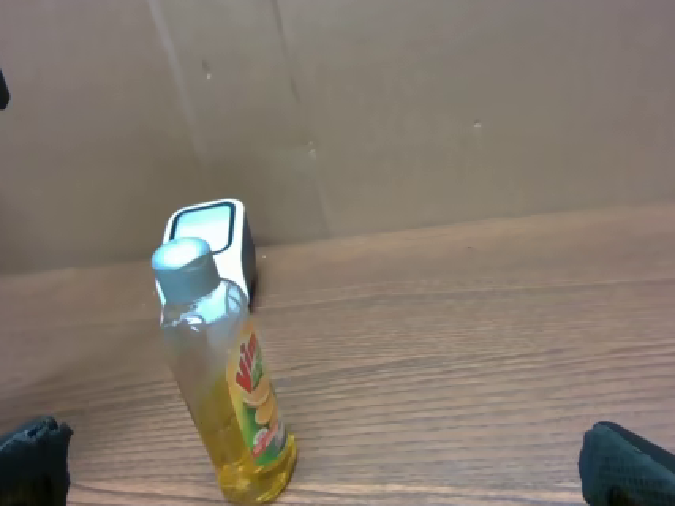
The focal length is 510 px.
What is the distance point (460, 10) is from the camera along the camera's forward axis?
516 millimetres

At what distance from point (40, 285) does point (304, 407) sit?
522mm

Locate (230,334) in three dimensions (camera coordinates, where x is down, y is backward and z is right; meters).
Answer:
(0.042, -0.265, -0.056)

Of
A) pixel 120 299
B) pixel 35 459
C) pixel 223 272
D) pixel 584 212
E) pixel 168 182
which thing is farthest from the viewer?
pixel 168 182

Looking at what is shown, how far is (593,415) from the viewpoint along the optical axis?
0.319 meters

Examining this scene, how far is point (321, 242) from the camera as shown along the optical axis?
64.8 centimetres

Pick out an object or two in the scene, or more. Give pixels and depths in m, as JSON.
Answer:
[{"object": "bottle", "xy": [225, 383], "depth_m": 0.273}, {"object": "brown wall", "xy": [500, 86], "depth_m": 0.541}]

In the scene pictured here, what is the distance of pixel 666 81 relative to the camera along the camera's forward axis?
50.9cm

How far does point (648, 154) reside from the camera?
1.780 ft

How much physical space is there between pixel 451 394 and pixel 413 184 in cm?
30.6

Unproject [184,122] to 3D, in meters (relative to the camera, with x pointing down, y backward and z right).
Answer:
(-0.159, -0.626, -0.187)

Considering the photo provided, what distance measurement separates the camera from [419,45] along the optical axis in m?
0.538

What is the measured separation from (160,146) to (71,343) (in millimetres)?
261

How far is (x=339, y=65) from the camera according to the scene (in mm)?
562

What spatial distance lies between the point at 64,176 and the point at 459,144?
523 mm

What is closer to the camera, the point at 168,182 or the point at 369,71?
the point at 369,71

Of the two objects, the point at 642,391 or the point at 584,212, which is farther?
the point at 584,212

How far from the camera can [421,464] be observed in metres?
0.312
